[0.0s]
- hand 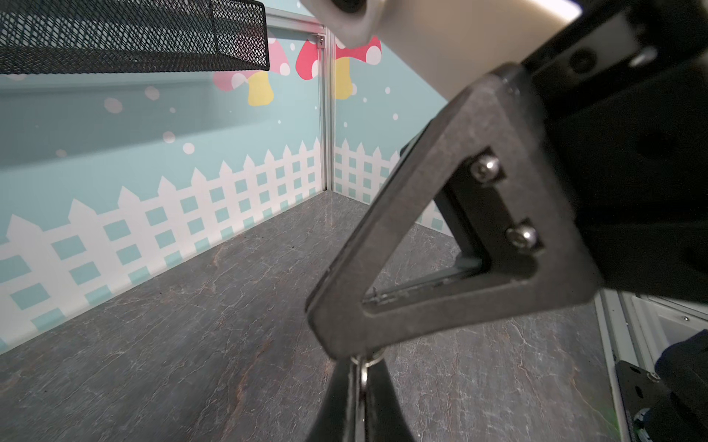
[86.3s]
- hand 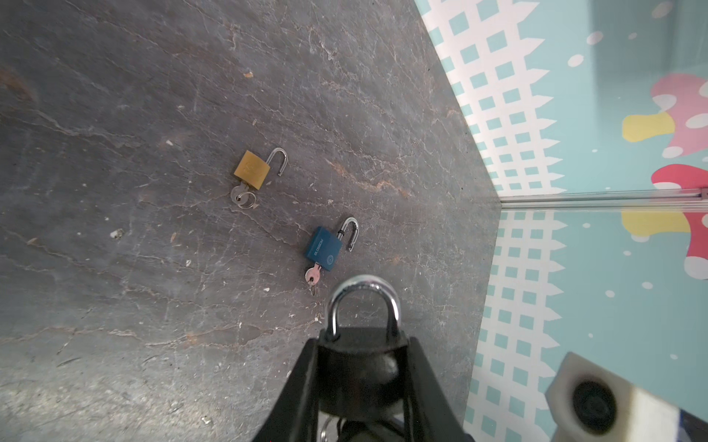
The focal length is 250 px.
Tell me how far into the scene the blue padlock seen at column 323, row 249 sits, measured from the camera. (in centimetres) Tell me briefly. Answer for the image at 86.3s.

Estimated at 26.9 centimeters.

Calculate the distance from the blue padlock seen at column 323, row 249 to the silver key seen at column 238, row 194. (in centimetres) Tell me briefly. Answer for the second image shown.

Looks like 10.0 centimeters.

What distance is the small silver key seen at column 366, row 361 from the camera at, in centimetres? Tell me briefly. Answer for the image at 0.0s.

Approximately 7.7 centimeters.

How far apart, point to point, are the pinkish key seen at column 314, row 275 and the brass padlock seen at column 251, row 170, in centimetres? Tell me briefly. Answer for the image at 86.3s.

Just about 12.3 centimeters.

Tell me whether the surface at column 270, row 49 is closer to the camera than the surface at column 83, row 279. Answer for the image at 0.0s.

No.

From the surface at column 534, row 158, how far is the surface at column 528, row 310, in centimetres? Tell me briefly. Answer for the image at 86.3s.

Roughly 37.2 centimeters.

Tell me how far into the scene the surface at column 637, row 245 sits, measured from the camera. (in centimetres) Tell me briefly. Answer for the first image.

I'd estimate 5.9 centimeters.

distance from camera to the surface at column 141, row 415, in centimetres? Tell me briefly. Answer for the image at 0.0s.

29.1 centimeters from the camera.

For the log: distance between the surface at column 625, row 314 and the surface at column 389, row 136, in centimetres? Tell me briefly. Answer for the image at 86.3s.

Straight line: 63.6 centimeters.

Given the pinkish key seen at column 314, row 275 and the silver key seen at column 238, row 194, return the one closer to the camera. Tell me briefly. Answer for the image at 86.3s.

The silver key is closer.

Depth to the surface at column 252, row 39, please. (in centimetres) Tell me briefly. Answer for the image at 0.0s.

Somewhere near 38.2 centimeters.

